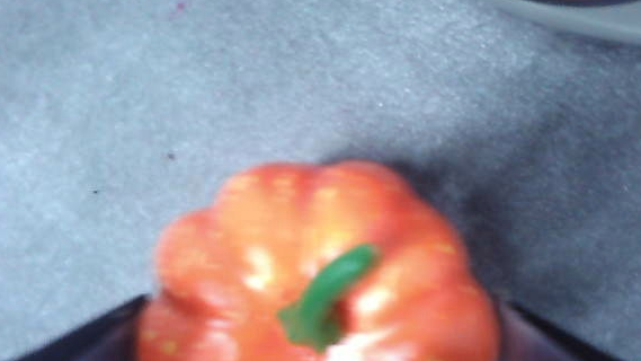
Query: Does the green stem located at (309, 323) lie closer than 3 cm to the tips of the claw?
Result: nope
